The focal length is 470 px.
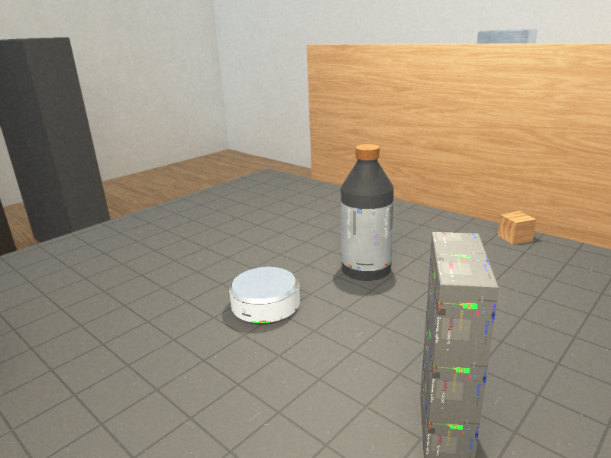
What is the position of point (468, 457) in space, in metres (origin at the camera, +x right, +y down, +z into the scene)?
(0.121, 0.170, 0.352)

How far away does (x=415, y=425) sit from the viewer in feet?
1.342

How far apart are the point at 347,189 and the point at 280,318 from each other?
18.2cm

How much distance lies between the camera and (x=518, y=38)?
67.54 inches

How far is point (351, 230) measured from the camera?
616 mm

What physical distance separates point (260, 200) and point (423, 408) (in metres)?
0.615

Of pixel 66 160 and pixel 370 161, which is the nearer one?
pixel 370 161

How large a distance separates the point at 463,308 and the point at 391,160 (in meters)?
0.834

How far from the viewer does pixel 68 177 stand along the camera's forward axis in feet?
7.252

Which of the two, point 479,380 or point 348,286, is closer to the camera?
point 479,380

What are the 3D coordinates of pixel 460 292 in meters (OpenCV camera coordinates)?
(0.097, 0.040, 0.298)

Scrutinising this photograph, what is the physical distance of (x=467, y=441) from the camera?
1.134 feet

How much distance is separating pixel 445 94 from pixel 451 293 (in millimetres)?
758

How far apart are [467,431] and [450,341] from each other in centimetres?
8.0

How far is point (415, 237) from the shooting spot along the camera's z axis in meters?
0.755

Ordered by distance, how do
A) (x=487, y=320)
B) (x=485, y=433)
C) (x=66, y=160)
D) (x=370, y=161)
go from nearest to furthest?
(x=487, y=320) < (x=485, y=433) < (x=370, y=161) < (x=66, y=160)

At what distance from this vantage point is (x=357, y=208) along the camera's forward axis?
60.0cm

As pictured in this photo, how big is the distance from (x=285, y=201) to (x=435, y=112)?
0.368 metres

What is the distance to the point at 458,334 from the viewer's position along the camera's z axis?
0.311 m

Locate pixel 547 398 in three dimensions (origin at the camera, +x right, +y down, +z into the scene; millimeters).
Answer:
(221, 154, 431)

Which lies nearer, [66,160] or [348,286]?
[348,286]

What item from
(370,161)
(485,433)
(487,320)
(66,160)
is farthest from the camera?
(66,160)

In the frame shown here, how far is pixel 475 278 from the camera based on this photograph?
0.302 m
